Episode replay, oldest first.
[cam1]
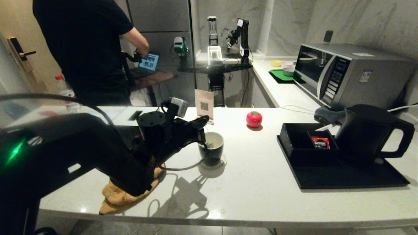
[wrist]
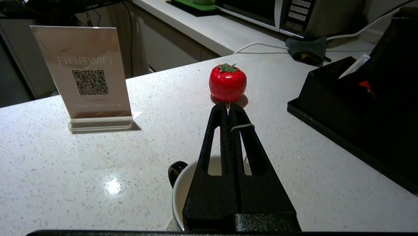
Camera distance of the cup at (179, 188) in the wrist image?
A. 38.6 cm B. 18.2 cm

B. 18.2 cm

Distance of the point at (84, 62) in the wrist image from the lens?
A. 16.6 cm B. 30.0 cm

B. 30.0 cm

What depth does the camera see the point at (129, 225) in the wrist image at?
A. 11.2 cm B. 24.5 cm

B. 24.5 cm

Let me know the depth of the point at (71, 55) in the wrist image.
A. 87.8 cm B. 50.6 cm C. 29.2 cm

C. 29.2 cm

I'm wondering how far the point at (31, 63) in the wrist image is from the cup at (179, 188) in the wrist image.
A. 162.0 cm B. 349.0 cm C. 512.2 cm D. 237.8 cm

A. 162.0 cm

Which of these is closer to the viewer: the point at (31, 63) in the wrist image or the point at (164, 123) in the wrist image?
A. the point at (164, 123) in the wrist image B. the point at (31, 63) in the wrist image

A. the point at (164, 123) in the wrist image

